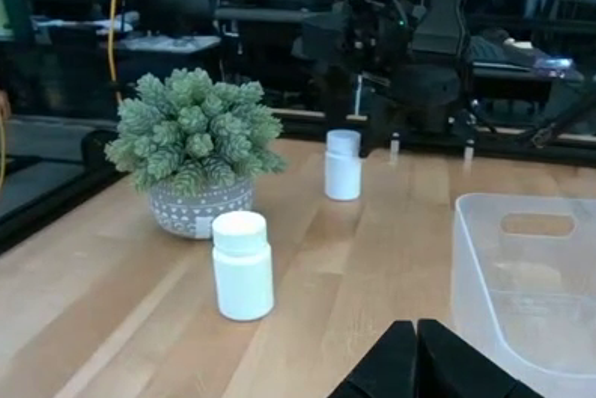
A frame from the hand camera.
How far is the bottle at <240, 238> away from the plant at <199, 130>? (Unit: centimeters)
Around 12.5 centimeters.
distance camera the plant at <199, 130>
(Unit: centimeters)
Around 39.9 centimeters.
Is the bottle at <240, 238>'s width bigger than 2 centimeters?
Yes.
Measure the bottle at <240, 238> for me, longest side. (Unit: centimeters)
Around 7.9 centimeters.
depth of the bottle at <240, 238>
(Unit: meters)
Around 0.331 meters.
